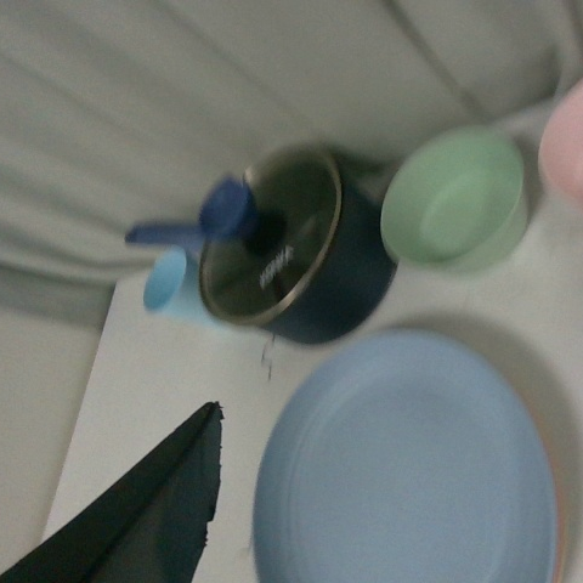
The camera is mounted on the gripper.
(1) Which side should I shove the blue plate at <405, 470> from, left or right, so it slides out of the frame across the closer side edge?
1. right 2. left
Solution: 2
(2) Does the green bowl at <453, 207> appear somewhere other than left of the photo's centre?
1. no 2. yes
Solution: 2
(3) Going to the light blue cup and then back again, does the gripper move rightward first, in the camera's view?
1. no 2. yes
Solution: 1
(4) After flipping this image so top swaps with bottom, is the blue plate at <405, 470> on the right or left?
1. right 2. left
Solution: 1
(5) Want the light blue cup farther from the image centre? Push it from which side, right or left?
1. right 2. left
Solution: 1
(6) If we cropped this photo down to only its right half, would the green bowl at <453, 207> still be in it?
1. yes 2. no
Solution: 1
